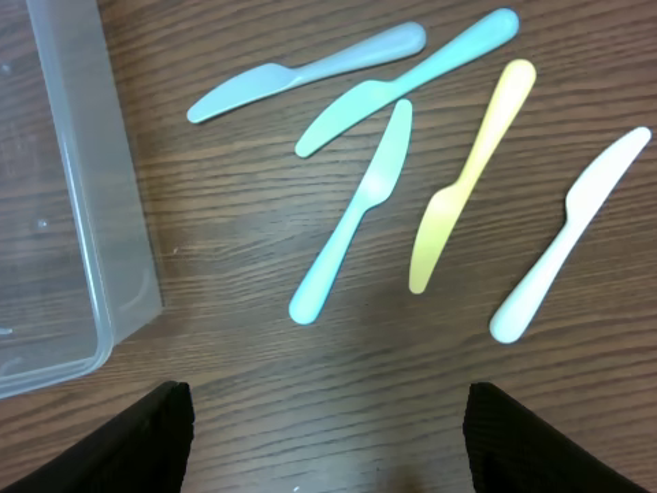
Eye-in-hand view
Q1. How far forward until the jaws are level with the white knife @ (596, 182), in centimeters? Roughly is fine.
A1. Roughly 22cm.

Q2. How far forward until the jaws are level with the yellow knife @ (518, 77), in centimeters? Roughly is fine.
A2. Roughly 25cm.

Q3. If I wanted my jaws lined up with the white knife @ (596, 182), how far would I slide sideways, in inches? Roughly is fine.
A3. From here, 7in to the right.

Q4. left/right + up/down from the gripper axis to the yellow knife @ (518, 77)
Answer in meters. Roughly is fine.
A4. The gripper should go 0.13m to the right and 0.05m up.

